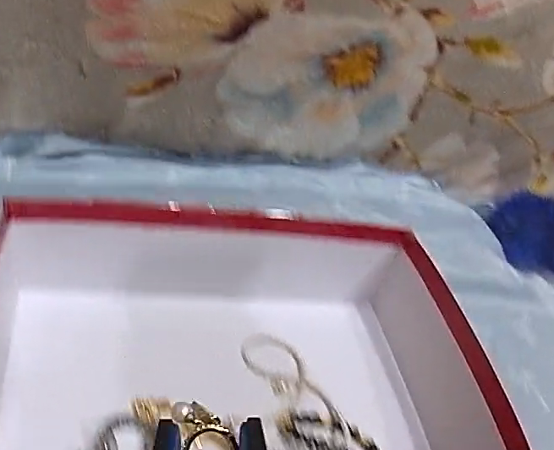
camera-to-spot at pixel x=167, y=179 distance ... 53.9 centimeters
camera-to-spot at pixel x=460, y=214 distance ... 59.1 centimeters
camera-to-spot at pixel x=298, y=297 distance ... 45.3 centimeters
camera-to-spot at pixel x=244, y=258 distance ... 41.2 centimeters
camera-to-spot at pixel x=161, y=33 distance ... 45.0 centimeters
camera-to-spot at pixel x=529, y=2 distance ... 47.2 centimeters
the spot at pixel x=340, y=357 camera depth ... 41.8 centimeters
Euclidean the spot at pixel x=298, y=297–the spot at pixel x=529, y=2 ... 39.6 centimeters
